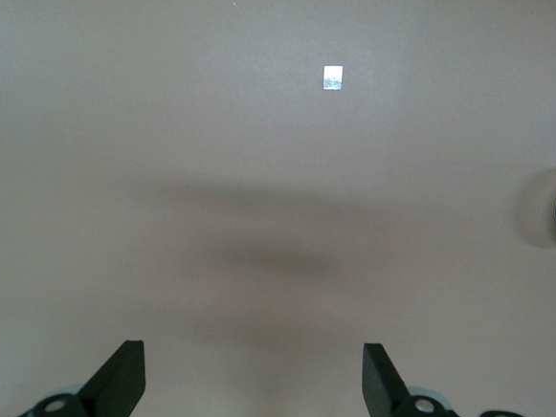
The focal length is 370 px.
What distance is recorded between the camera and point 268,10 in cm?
48.7

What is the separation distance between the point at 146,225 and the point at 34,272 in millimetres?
212

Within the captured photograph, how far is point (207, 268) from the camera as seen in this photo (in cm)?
58.3

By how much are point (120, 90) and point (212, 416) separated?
56.5cm

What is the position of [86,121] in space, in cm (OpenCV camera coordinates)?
(-27.7, -12.6, 53.5)

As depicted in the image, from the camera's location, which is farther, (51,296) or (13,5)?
(51,296)

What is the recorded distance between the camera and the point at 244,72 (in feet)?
1.665

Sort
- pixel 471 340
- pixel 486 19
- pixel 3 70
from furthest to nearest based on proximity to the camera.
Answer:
pixel 471 340 > pixel 3 70 > pixel 486 19

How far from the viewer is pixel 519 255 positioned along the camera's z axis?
55.3cm

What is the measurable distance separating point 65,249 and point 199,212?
0.229 metres

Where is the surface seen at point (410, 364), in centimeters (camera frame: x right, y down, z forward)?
(21.8, 25.8, 60.8)

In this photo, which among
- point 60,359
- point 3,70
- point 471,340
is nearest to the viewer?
point 3,70

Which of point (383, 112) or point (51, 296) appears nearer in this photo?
point (383, 112)

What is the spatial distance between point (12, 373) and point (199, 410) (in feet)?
1.108

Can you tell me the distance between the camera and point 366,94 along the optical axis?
1.663 ft

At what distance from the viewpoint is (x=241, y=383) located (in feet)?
2.081

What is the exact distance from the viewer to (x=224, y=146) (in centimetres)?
53.4

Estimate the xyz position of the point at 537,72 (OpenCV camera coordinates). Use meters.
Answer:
(0.345, -0.182, 0.489)

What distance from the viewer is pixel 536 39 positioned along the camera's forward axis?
0.479 meters

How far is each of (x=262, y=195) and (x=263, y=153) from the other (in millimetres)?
62

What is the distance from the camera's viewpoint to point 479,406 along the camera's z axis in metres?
0.620

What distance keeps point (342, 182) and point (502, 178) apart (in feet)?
0.751

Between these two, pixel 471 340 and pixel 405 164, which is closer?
pixel 405 164
